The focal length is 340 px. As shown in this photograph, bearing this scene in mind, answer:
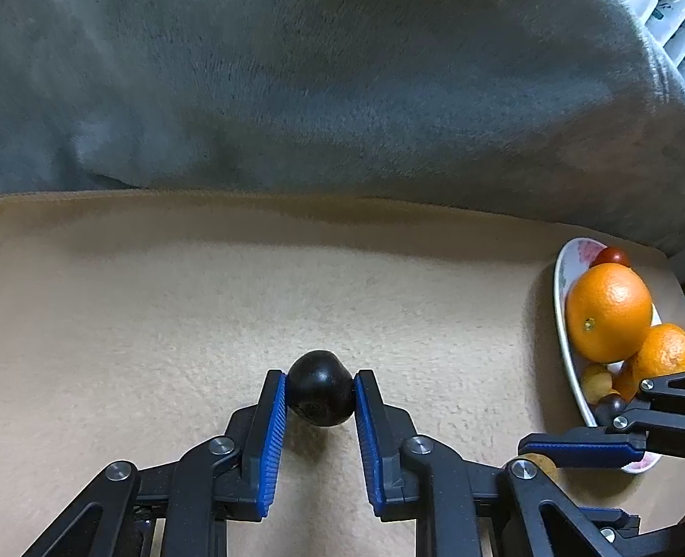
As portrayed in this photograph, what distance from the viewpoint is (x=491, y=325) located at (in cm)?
18.9

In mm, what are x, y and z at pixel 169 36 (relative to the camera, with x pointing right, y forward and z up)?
(-63, 93, 92)

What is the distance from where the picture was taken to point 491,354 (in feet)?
0.590

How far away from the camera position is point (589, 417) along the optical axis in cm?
14.3

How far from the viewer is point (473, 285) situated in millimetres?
200

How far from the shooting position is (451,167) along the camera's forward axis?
160mm

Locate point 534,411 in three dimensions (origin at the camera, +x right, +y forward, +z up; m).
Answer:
(0.114, 0.169, -0.076)

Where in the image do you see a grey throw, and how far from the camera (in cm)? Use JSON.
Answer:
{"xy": [272, 60], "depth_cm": 11.0}

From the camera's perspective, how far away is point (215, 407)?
0.129 metres

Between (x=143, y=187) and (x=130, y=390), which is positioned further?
(x=143, y=187)

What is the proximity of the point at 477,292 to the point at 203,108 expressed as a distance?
0.177 metres

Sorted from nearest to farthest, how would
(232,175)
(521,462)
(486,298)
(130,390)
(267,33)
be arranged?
(521,462) < (267,33) < (130,390) < (232,175) < (486,298)

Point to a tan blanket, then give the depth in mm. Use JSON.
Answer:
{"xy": [104, 311], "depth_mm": 132}

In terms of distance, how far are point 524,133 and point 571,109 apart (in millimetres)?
33

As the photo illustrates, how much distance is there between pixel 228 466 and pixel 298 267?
0.116 metres

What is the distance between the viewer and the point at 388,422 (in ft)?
0.286

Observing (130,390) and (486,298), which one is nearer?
(130,390)

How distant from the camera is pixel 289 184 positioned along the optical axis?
0.540 feet

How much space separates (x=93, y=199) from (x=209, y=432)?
5.63 inches
